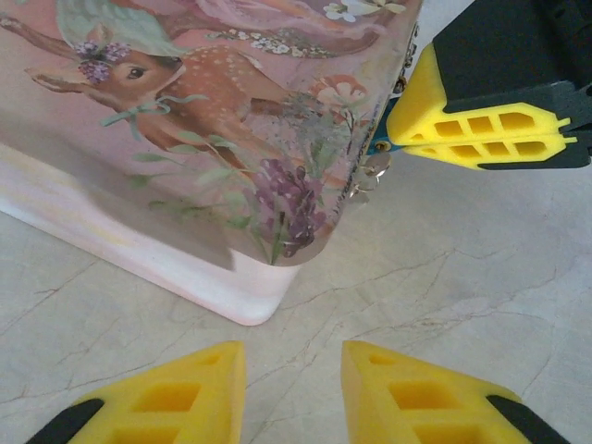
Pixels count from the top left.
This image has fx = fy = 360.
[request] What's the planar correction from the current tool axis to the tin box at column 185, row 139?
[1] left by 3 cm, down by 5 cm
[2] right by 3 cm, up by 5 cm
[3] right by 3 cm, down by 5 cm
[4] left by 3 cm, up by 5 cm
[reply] 4
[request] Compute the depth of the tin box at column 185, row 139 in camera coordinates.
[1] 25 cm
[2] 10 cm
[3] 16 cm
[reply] 2
